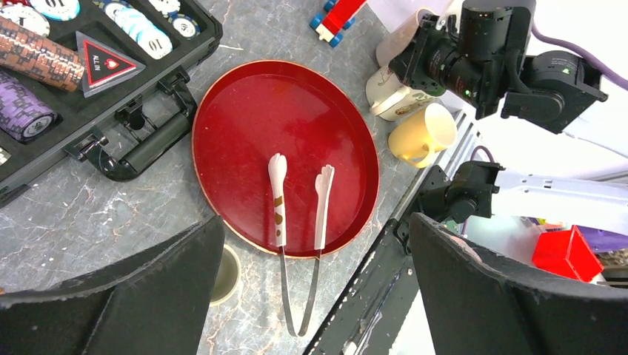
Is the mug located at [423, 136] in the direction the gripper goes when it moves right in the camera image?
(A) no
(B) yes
(B) yes

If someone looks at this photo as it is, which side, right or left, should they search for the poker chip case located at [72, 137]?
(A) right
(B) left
(B) left

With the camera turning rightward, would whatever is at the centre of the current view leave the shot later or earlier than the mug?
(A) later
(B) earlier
(B) earlier

